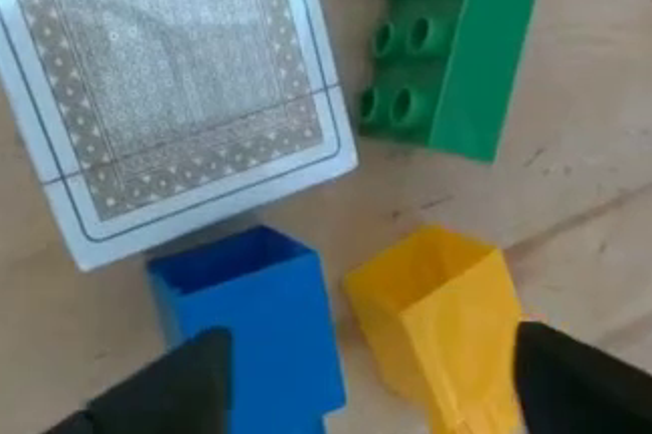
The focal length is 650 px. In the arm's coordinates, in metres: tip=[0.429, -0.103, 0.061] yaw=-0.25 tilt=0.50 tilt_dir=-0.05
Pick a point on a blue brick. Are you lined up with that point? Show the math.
Blue brick: at (260, 346)
Going straight down, the gripper lands at: (290, 292)
Error right in the picture ~ -0.007 m
Error up in the picture ~ -0.010 m
Picture right, in the arm's axes = (cos(yaw), sin(yaw)) = (cos(-0.25), sin(-0.25)) = (0.969, -0.247)
Picture up, in the arm's axes = (-sin(yaw), cos(yaw)) = (0.247, 0.969)
Move = error right * picture right + error up * picture up = -0.007 * (0.969, -0.247) + (-0.010) * (0.247, 0.969) = (-0.009, -0.008) m
Target = tip + move = (0.429, -0.103) + (-0.009, -0.008) = (0.420, -0.111) m
Distance to move = sqrt((-0.009)**2 + (-0.008)**2) = 0.012 m
Lined up (within 0.02 m)? 0.012 < 0.02, so yes
